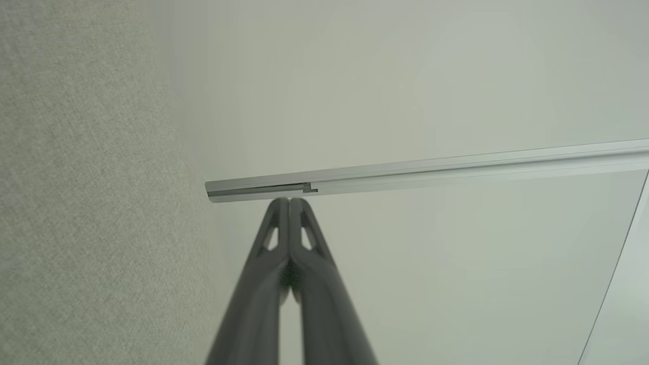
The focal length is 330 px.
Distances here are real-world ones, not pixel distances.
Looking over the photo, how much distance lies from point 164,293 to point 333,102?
0.499 m

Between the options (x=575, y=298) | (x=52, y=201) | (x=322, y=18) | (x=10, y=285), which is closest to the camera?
(x=10, y=285)

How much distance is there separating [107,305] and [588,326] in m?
1.253

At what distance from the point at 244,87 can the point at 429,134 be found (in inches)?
15.58

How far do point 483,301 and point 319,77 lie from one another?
0.759m

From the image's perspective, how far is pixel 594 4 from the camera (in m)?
0.601

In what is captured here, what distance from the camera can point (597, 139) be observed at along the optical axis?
2.361ft

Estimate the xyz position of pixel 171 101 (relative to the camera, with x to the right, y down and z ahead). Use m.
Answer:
(-0.166, -0.089, 0.341)

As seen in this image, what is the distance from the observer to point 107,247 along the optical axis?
209mm

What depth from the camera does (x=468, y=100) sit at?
0.677 m

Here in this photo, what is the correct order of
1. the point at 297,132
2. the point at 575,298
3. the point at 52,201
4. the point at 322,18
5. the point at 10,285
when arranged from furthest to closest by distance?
the point at 575,298, the point at 297,132, the point at 322,18, the point at 52,201, the point at 10,285

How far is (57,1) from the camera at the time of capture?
0.188m

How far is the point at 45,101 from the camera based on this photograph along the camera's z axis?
17.2 cm

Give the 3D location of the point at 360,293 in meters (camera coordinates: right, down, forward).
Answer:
(0.099, 0.308, 0.906)

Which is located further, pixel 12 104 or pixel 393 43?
pixel 393 43

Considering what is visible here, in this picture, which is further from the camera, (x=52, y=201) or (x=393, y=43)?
(x=393, y=43)

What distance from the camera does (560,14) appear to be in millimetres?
609

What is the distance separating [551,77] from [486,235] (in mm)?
380

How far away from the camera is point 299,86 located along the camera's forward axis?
65.1 centimetres

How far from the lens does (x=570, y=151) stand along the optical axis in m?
0.732

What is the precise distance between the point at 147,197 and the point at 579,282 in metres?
1.081

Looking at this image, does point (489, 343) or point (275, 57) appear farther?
point (489, 343)

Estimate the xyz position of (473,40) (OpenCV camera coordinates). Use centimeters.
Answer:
(27.7, -26.6, 62.5)
